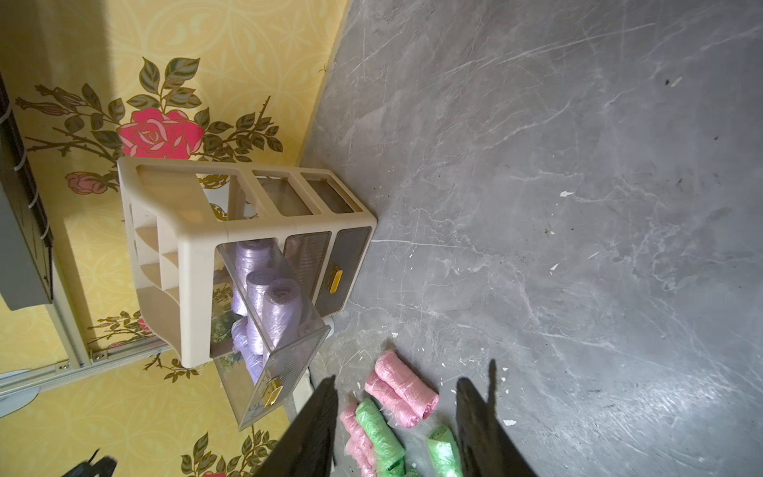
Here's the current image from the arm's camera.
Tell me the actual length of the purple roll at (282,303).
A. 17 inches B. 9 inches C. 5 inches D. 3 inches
D. 3 inches
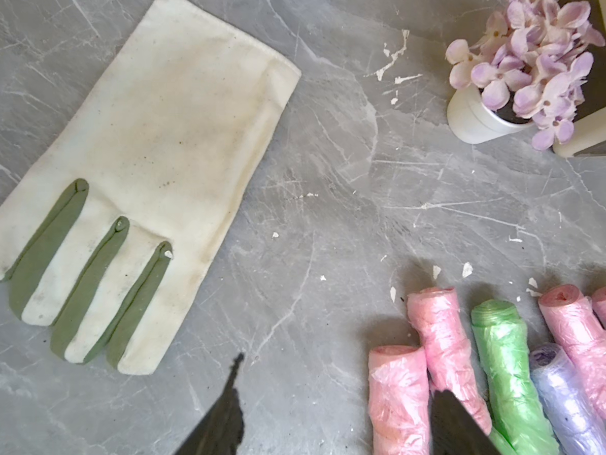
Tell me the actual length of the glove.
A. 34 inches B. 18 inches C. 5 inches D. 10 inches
D. 10 inches
